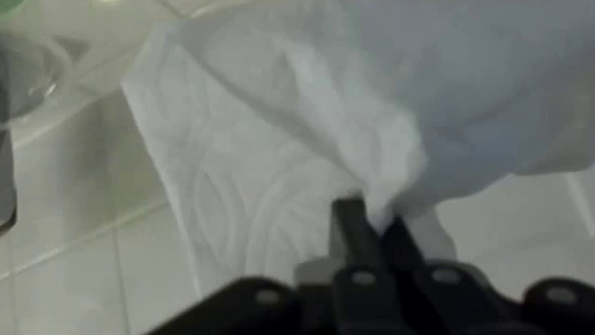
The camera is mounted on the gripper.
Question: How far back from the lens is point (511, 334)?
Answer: 10.5 centimeters

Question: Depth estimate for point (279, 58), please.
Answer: 17.4 centimeters

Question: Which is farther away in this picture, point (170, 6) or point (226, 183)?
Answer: point (170, 6)

